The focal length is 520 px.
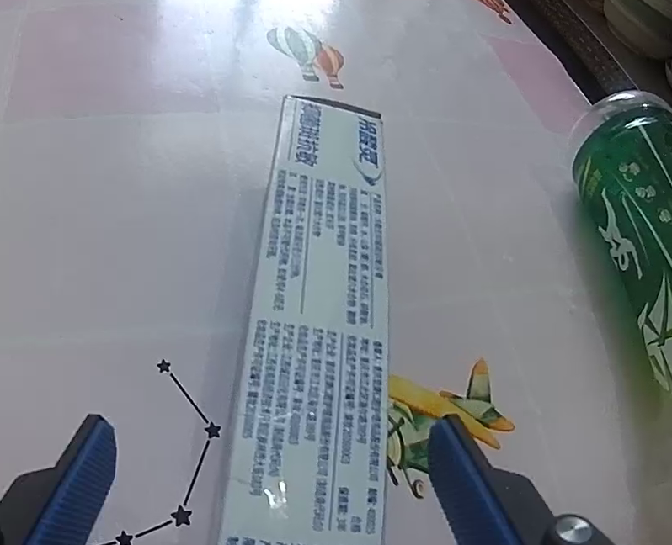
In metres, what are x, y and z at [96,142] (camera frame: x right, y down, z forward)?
(-0.086, -0.049, 0.172)

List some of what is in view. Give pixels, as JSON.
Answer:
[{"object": "toothpaste box", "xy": [315, 402]}]

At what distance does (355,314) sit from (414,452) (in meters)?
0.05

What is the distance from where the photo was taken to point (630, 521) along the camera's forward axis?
158 mm

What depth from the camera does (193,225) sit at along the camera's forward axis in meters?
0.17

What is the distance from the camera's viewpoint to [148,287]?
0.15 meters

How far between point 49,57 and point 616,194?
260 mm

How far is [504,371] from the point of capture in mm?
173

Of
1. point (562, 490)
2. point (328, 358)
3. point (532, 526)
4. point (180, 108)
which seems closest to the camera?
point (532, 526)

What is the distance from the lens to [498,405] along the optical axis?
166mm

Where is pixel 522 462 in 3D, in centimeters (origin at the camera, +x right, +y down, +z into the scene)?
(6.4, 6.2, 15.7)

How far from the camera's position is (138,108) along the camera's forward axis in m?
0.19

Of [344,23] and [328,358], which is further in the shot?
[344,23]

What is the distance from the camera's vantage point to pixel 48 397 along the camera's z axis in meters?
0.12

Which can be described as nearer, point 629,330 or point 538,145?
point 629,330

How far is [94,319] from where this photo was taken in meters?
0.14

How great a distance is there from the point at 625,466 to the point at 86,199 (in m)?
0.22

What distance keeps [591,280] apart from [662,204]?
4.8 centimetres
